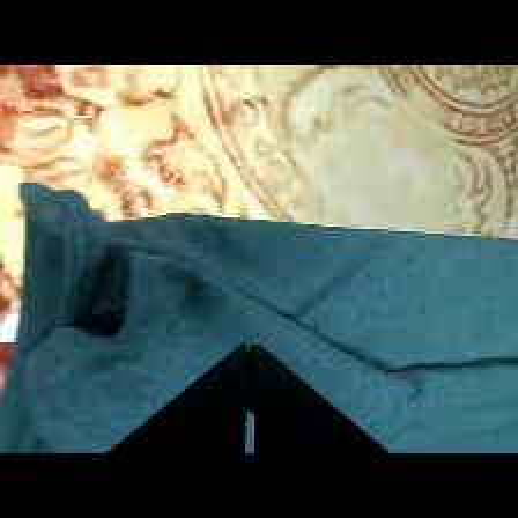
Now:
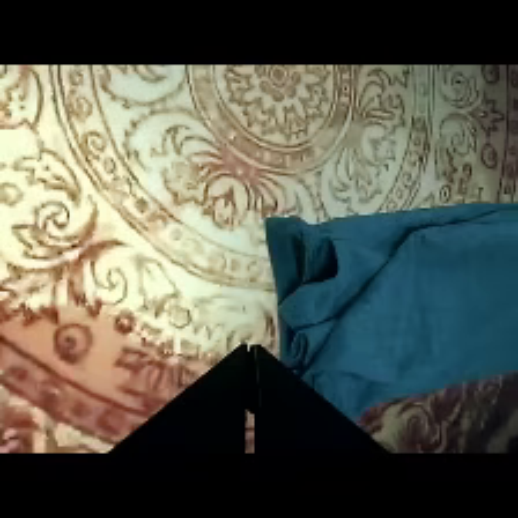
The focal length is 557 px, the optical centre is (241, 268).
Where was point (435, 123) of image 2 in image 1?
out of view
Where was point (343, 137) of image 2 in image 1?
out of view
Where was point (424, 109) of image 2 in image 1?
out of view
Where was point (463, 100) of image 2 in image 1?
out of view
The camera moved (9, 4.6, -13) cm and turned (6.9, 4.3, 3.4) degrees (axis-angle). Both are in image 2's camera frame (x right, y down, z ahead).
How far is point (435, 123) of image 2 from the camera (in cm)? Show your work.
Match in image 1: out of view, so can't triangulate
Depth ~ 63.7 cm
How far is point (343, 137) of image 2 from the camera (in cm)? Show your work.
Match in image 1: out of view, so can't triangulate
Depth ~ 57.8 cm
